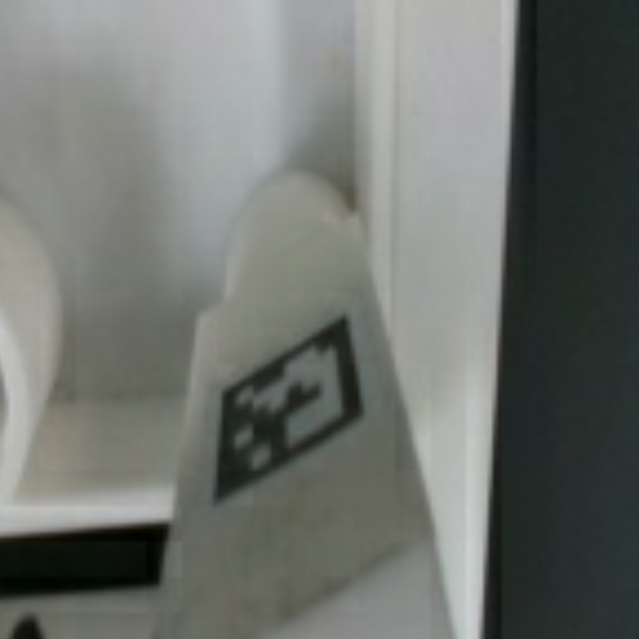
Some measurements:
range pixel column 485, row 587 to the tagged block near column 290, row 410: 4.0 inches.
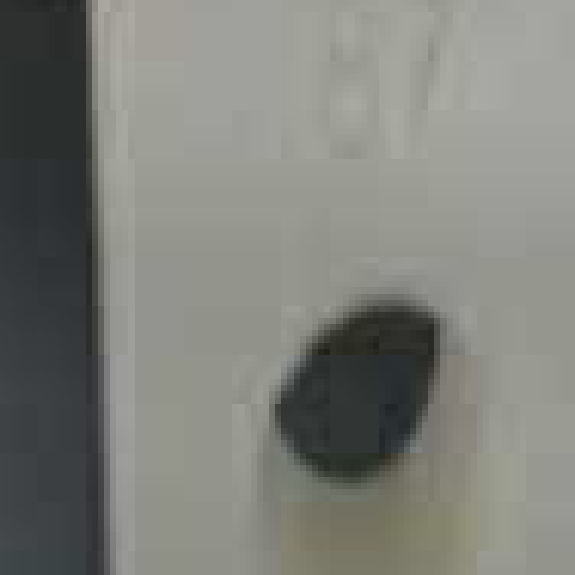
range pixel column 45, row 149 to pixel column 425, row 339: 2.6 inches.
